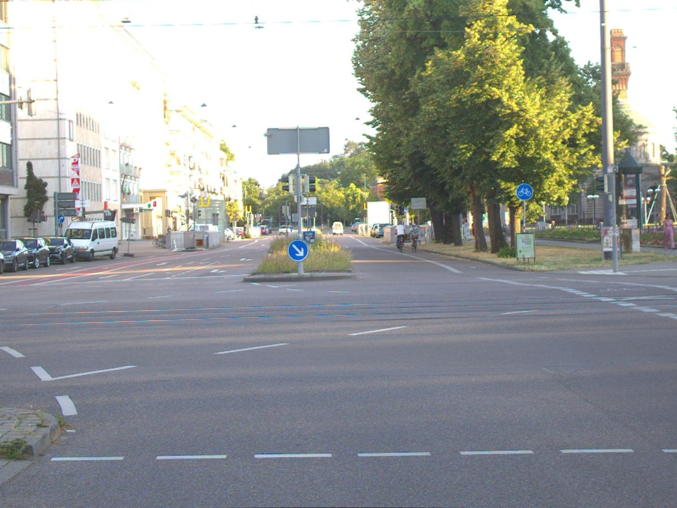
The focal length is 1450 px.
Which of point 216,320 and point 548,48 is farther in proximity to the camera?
point 548,48

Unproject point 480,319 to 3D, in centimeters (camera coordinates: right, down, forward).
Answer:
(219, 100, 2227)

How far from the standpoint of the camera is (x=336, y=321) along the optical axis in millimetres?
22765

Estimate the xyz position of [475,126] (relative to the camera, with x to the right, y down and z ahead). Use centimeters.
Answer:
(574, -527, 6053)

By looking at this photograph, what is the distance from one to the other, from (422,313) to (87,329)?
215 inches

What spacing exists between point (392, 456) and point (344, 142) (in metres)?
36.5

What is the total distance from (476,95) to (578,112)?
574 centimetres

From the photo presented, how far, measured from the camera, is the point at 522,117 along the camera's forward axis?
2241 inches

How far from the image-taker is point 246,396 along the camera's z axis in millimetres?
13473

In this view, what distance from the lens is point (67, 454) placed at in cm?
1014

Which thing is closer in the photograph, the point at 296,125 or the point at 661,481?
the point at 661,481

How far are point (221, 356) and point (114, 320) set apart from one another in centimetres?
755

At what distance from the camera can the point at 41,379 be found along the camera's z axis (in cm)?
1522

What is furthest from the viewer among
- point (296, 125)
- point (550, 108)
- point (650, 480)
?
point (550, 108)

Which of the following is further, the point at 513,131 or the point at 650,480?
the point at 513,131

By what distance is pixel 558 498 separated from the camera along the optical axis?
847 centimetres

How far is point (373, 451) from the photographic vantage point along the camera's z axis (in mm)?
10284

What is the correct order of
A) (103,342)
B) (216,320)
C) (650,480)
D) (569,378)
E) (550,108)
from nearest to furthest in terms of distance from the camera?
(650,480) < (569,378) < (103,342) < (216,320) < (550,108)

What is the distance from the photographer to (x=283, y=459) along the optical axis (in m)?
9.91

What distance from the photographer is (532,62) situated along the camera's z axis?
59052 millimetres

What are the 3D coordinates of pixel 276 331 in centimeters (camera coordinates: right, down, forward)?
(-88, 109, 2056)

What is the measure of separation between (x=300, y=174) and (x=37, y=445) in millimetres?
36445

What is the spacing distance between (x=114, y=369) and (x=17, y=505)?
25.5 ft
